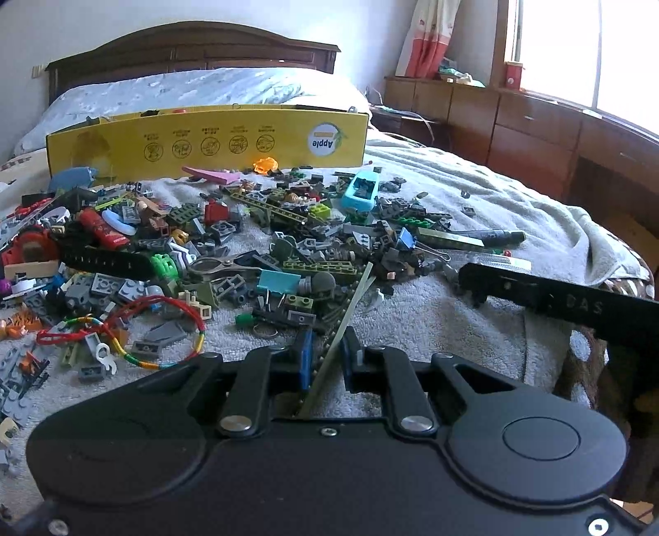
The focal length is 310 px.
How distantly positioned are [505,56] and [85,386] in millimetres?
2498

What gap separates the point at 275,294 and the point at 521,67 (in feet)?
7.633

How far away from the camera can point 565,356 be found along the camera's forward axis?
0.494 feet

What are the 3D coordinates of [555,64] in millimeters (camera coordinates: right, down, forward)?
(1510, -1293, 1284)

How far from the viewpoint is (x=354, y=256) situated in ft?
0.733

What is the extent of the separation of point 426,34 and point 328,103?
4.415ft

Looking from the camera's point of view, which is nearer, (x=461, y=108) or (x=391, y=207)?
(x=391, y=207)

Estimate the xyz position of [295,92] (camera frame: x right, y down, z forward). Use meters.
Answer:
(-0.153, -0.804, 1.320)

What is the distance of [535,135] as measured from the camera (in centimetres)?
118.8

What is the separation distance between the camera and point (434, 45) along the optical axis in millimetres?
1813

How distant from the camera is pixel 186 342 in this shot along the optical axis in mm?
144

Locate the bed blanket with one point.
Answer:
(515, 198)

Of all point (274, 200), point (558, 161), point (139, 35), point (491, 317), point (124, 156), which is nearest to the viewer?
point (491, 317)

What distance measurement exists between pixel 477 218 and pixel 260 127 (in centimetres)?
31.5

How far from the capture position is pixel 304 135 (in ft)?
1.435

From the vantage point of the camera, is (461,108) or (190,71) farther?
(461,108)

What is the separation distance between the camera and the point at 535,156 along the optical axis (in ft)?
3.973

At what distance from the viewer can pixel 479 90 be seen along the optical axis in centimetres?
144.9
